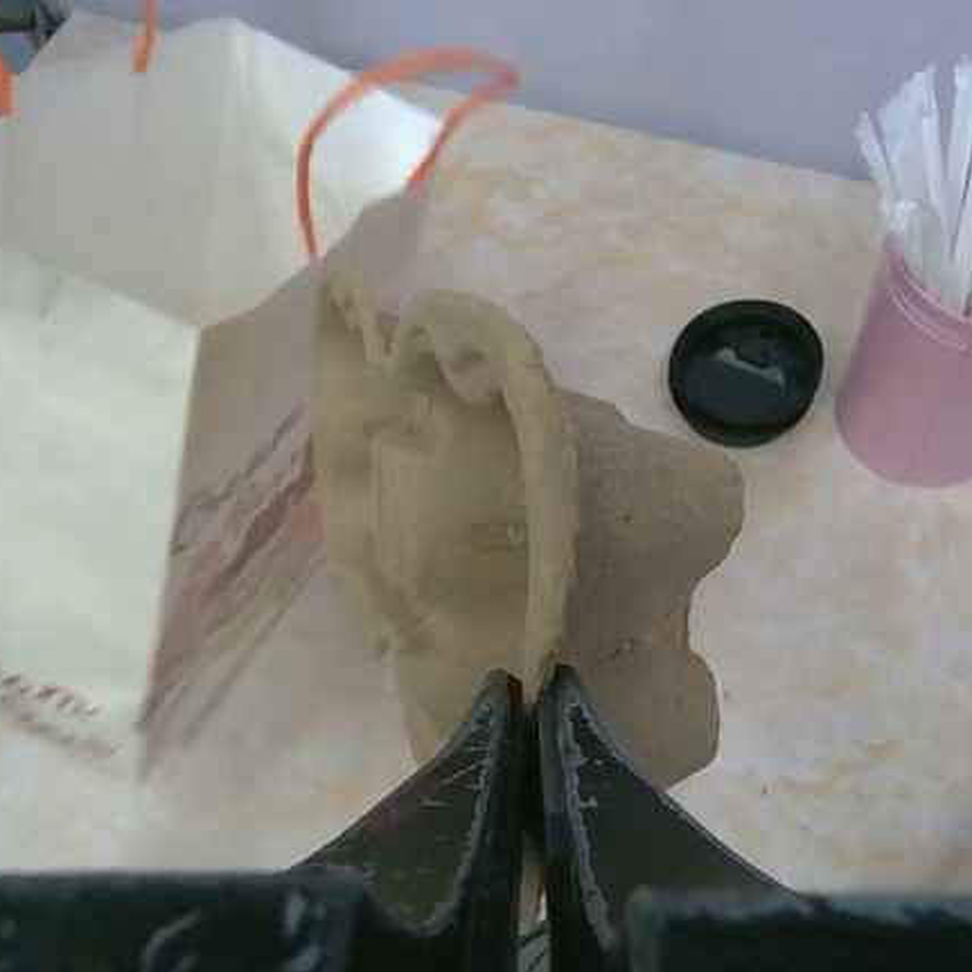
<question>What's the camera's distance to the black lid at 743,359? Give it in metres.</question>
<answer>0.614 metres.</answer>
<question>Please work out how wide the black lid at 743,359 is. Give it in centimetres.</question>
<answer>9.2 centimetres.</answer>
